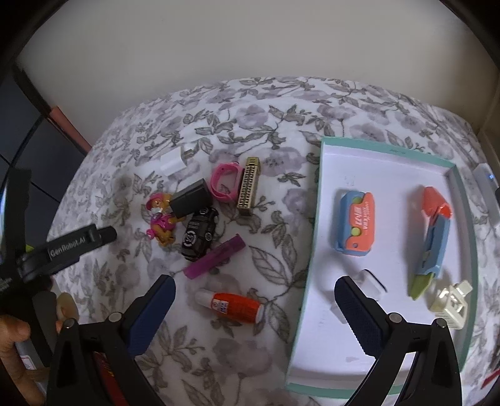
> Which is nearer to bumping into the top border of the picture: the black toy car or the orange glue bottle at (233,306)?
the black toy car
> A scanner reads this picture one horizontal line at a time, beginning with the top line. Which of the orange glue bottle at (233,306) or the black toy car does it reach first?
the black toy car
